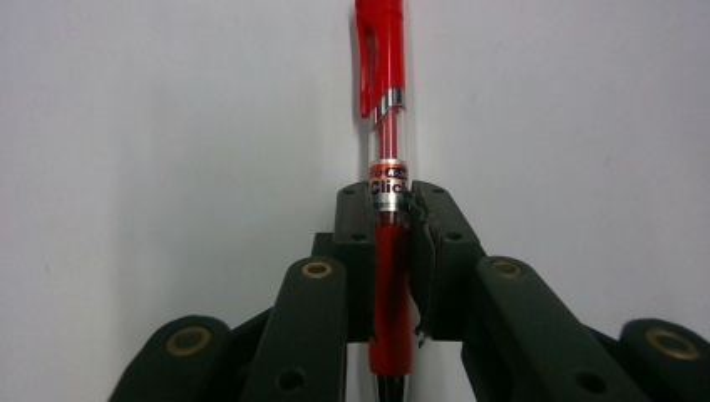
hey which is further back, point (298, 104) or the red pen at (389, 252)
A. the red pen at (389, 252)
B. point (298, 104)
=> B. point (298, 104)
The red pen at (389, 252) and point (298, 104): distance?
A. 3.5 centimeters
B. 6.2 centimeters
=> B. 6.2 centimeters
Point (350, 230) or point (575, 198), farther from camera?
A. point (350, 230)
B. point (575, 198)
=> B. point (575, 198)
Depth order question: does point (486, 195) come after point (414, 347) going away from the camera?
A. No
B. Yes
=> B. Yes
